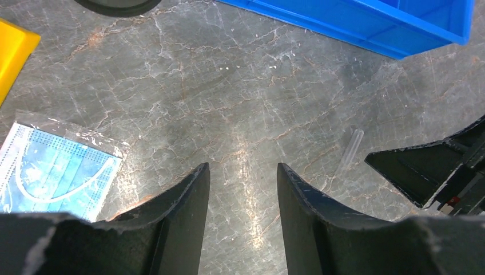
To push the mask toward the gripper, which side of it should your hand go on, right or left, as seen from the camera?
Left.
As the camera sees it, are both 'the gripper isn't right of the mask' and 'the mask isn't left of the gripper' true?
No.
